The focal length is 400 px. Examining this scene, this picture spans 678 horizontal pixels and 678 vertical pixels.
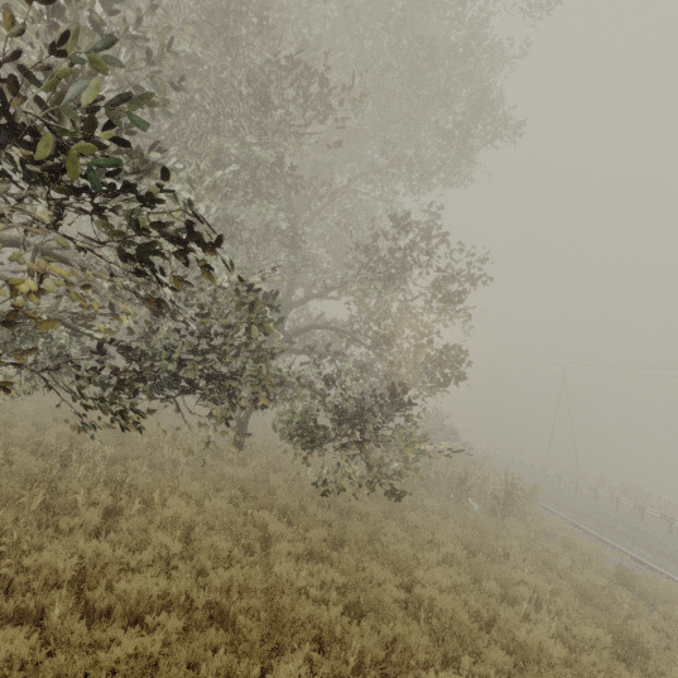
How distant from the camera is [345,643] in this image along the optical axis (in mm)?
5288

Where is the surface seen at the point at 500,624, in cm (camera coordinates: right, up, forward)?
(257, -455, 649)

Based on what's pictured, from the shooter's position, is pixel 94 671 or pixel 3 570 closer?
pixel 94 671

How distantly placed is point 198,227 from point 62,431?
6586 millimetres

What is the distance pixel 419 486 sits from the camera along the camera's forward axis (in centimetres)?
1578

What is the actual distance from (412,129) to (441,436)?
1902 centimetres

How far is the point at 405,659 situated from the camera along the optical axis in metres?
5.23

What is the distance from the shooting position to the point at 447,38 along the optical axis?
523 inches

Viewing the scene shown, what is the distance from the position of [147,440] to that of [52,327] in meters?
9.70

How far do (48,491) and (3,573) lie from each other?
9.23 feet

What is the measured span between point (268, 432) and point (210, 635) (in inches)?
608

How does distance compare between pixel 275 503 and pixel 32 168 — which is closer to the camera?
pixel 32 168

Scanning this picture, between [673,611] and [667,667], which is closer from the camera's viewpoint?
[667,667]

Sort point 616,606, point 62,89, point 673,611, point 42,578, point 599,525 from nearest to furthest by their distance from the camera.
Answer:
1. point 62,89
2. point 42,578
3. point 616,606
4. point 673,611
5. point 599,525

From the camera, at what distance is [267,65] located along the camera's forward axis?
28.9ft

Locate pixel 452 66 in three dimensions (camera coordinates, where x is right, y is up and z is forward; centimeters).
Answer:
(322, 775, 1143)

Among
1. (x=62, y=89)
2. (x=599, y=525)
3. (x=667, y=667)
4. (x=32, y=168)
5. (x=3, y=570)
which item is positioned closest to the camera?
(x=32, y=168)

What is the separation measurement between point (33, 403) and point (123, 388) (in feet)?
35.2

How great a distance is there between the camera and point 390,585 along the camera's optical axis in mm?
7013

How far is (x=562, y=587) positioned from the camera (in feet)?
29.5

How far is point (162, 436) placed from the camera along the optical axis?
12.8 metres

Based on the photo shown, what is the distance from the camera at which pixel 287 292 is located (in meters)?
14.5

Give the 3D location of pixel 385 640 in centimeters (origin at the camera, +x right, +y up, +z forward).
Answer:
(62, -402, 542)
